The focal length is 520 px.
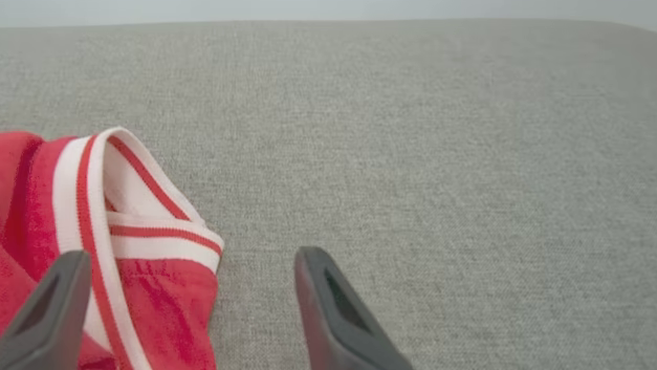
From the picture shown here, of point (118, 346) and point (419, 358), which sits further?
point (419, 358)

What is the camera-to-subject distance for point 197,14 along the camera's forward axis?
1.758ft

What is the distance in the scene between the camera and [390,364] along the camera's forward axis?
0.082 metres

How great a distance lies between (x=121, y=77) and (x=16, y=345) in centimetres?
24.0

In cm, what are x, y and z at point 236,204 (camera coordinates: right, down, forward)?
(-3.7, 0.8, 20.6)

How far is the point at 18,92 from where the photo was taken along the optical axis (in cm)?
25.9

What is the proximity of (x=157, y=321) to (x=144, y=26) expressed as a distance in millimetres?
279

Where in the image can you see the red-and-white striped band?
[109, 253]

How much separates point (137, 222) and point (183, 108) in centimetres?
10.8

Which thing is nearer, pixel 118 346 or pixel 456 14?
pixel 118 346

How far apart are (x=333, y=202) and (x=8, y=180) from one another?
12.4 centimetres

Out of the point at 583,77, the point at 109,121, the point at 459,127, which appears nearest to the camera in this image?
the point at 109,121

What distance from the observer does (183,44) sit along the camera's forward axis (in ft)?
1.092

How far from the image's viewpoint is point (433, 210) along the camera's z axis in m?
0.221

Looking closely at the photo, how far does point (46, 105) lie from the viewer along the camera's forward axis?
251mm

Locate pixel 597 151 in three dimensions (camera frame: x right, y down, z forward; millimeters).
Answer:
(124, -14, 274)

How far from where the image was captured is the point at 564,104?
31.1cm

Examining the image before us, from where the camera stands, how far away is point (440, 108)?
0.945 ft
